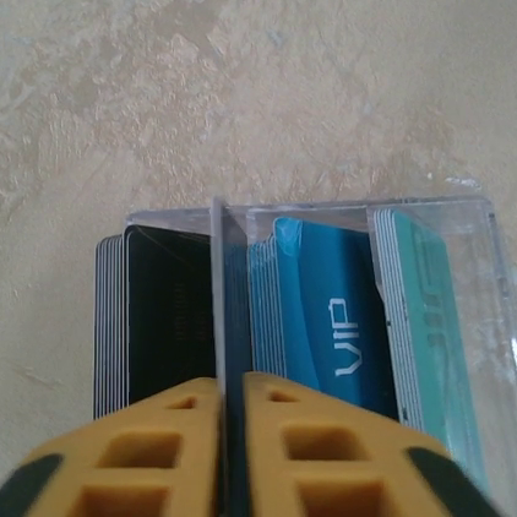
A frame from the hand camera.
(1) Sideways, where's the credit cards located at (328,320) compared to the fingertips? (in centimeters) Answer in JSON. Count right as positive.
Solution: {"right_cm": 2.7}
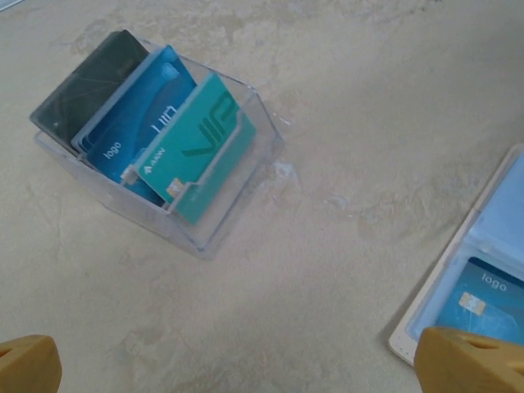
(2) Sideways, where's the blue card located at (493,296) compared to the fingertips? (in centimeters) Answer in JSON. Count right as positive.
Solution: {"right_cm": 13.5}
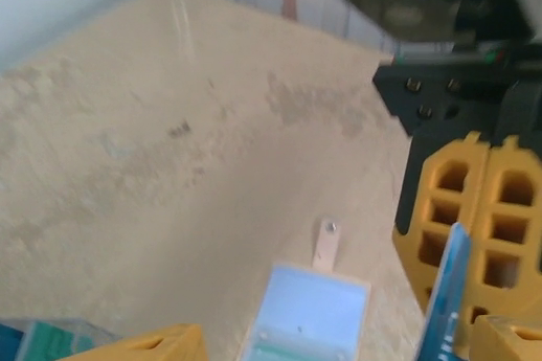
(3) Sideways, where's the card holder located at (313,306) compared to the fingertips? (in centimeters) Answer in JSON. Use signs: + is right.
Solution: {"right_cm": -1.9}
